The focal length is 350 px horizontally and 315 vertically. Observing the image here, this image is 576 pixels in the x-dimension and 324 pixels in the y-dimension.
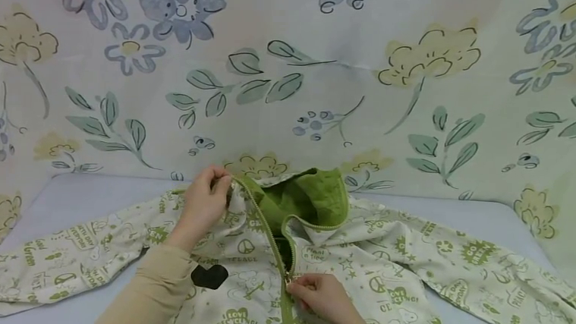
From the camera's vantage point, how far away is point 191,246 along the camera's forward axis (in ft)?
1.43

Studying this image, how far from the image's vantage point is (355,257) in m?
0.61

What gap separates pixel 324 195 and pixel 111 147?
17.19 inches

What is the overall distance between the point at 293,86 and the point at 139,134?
31.2cm

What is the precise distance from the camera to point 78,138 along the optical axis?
672 millimetres

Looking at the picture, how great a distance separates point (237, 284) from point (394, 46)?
1.529 feet

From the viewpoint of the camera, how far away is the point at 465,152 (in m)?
0.70

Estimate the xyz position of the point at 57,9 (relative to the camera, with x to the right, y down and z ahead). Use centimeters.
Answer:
(-32.3, -23.8, 48.8)

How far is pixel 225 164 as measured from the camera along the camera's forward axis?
0.73 meters

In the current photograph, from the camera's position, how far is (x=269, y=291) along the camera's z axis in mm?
550

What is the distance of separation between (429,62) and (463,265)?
37.1 cm

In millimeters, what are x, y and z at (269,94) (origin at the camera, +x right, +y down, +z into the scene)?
(-32, -127, 615)

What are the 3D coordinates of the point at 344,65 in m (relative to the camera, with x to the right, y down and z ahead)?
(0.085, -0.166, 0.575)

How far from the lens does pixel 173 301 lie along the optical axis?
15.20 inches

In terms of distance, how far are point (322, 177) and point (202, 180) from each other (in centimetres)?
21.1

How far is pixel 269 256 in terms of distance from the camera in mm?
557

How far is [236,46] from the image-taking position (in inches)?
21.32

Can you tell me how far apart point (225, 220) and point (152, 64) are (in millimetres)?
297
